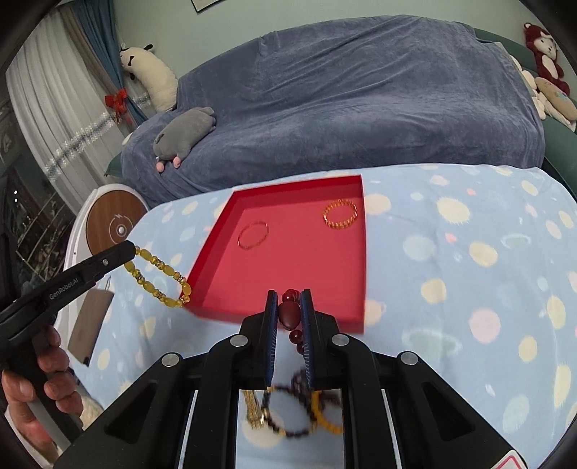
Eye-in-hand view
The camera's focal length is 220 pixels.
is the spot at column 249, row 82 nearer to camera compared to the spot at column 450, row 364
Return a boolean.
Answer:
false
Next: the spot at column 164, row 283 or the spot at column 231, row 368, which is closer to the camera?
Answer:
the spot at column 231, row 368
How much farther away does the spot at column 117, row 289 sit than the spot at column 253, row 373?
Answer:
36.3 centimeters
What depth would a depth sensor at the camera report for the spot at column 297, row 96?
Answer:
99.7 centimeters
